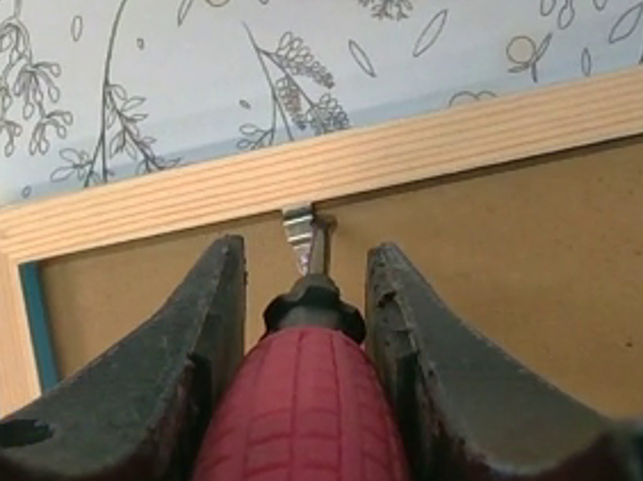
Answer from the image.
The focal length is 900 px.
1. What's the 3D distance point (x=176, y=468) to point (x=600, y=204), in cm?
15.2 cm
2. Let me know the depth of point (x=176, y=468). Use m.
0.080 m
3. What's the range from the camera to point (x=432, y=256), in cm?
21.7 cm
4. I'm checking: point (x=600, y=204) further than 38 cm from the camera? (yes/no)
No
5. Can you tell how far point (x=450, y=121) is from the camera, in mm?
204 mm
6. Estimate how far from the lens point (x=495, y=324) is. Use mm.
215 mm
